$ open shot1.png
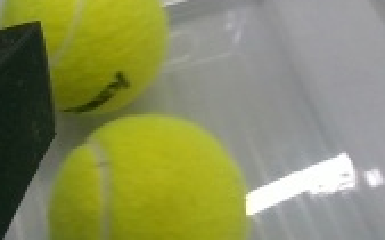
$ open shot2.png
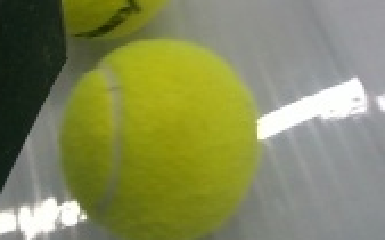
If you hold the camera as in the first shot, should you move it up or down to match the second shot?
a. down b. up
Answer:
a
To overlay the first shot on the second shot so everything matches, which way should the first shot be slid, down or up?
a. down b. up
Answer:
b
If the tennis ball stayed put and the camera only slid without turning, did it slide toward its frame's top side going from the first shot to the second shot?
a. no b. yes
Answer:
a
